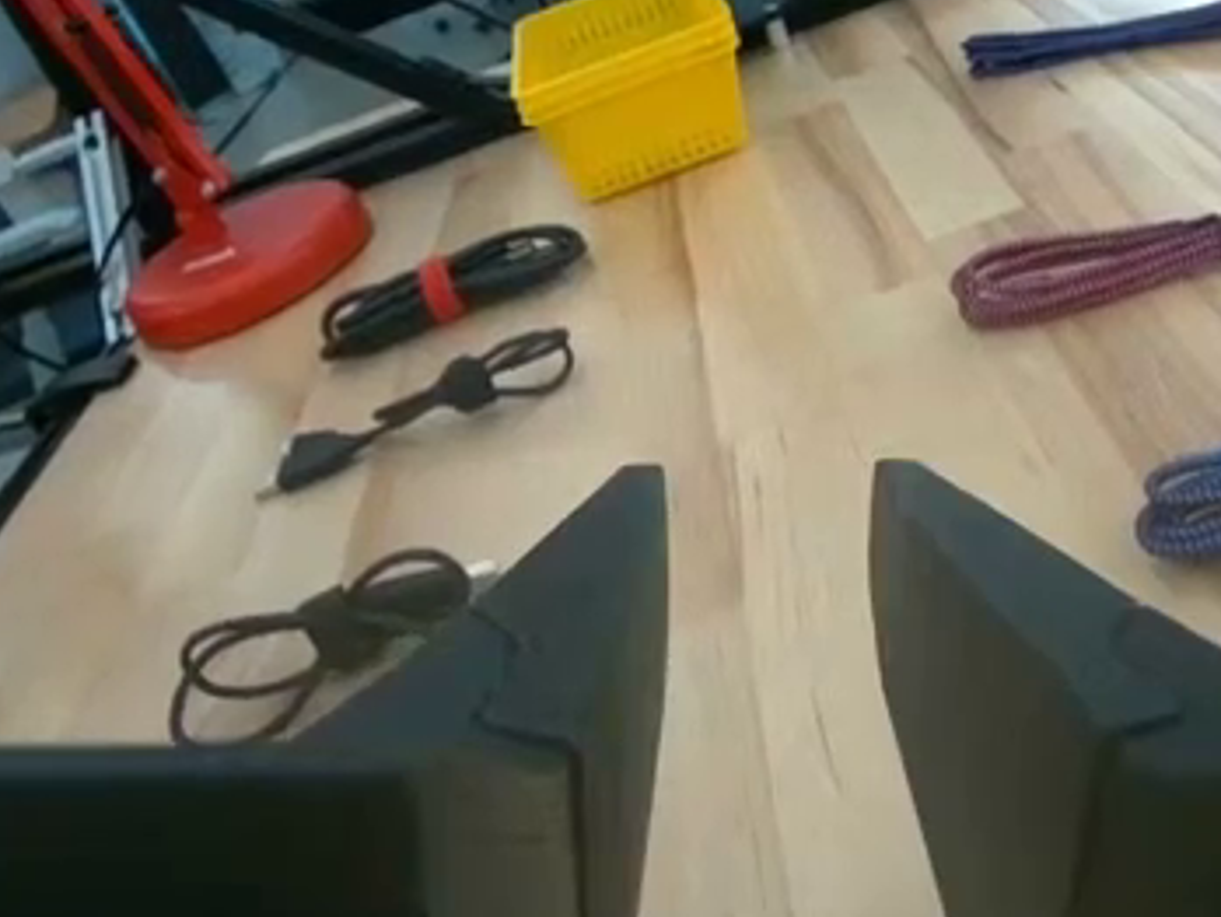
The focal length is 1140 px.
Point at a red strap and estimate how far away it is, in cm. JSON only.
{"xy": [442, 292], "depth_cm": 51.7}
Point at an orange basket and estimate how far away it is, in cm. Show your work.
Position in the image: (634, 64)
Endpoints: (528, 123), (737, 42)
Size in pixels = sqrt((737 - 528)**2 + (123 - 42)**2) = 224 px
Real size ~ 10.8 cm
Depth = focal length * real size / size in pixels = 1140 * 10.8 / 224 = 55.0 cm
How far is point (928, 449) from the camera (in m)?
0.342
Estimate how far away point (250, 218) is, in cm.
68.5
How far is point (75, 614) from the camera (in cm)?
42.8
